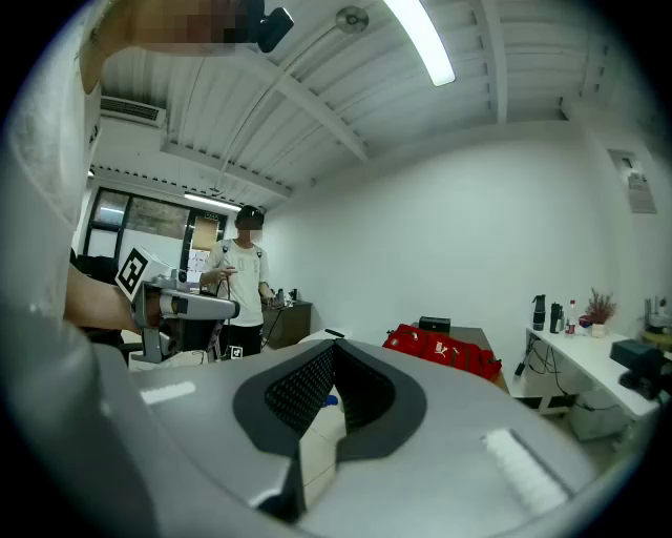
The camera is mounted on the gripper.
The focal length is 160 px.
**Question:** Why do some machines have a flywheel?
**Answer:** A flywheel stores rotational energy and helps keep the machine's speed steady.

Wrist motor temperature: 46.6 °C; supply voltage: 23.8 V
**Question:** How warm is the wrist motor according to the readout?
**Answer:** 46.6 °C

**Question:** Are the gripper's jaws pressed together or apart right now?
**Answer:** The jaws are apart, with a gap between them.

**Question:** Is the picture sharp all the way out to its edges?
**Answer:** No, the edges are blurry and dark

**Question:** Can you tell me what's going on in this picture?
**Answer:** A wide-angle view past a grey and black gripper shows a white-walled room with a person standing in a light top, another person's arm close by on the left, a red bag and a white table with items on it.

**Question:** From the camera's point of view, which is nearer: the spot at [380, 340] or the spot at [354, 313]?
**Answer:** The spot at [380, 340].

